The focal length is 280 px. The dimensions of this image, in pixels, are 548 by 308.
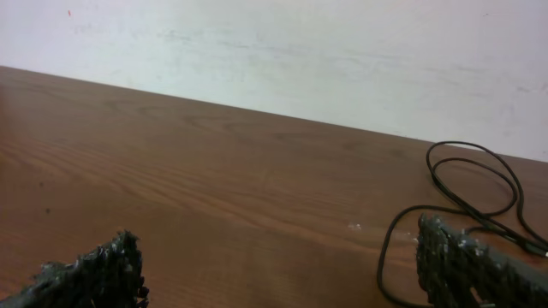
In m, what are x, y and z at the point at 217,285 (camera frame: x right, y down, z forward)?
(-0.053, 0.128, 0.268)

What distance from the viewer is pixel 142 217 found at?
337mm

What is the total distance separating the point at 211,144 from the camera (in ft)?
1.65

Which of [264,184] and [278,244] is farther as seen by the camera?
[264,184]

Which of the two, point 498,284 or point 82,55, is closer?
point 498,284

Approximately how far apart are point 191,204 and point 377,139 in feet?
1.27

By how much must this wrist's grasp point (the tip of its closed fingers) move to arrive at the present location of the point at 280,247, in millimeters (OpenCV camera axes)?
(10, 72, 218)

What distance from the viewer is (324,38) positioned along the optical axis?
53.9 centimetres

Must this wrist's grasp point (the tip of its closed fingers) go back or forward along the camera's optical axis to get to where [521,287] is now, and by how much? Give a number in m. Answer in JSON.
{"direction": "back", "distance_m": 0.039}

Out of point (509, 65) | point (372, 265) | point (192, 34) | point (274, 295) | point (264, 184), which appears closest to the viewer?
point (274, 295)

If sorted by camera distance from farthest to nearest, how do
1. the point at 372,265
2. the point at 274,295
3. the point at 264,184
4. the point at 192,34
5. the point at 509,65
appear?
1. the point at 192,34
2. the point at 509,65
3. the point at 264,184
4. the point at 372,265
5. the point at 274,295

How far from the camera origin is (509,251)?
0.33m

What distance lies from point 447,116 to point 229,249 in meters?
0.50

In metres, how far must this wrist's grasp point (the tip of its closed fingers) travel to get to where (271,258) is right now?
0.22

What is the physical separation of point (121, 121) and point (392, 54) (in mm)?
548

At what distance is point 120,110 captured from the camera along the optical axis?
0.60 metres

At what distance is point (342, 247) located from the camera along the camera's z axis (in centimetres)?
31.8

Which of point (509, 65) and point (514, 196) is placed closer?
point (514, 196)

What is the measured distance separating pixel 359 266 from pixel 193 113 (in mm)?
463

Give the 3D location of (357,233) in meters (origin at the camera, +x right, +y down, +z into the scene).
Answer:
(0.105, 0.098, 0.338)

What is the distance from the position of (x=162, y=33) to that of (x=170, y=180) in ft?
1.28

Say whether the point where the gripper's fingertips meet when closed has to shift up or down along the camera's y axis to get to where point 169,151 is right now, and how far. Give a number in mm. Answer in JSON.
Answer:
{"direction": "up", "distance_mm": 38}

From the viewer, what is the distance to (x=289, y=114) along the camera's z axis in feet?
2.08

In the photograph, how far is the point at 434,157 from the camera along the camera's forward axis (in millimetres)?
513

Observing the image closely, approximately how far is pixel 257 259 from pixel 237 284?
3.5cm

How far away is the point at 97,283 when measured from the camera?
0.07 metres

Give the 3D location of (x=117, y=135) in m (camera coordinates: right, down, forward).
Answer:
(-0.282, -0.031, 0.507)
